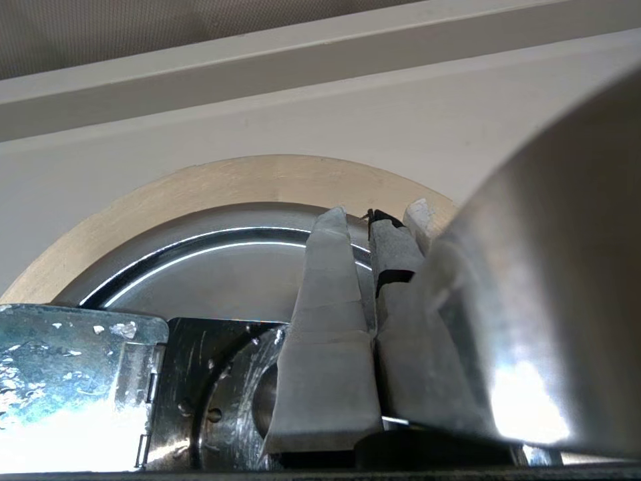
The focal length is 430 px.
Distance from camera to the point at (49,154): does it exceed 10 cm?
Yes.
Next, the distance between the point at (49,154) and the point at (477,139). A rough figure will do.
23 cm.
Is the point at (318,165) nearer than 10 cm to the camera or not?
No.
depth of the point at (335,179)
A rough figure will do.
21 cm.
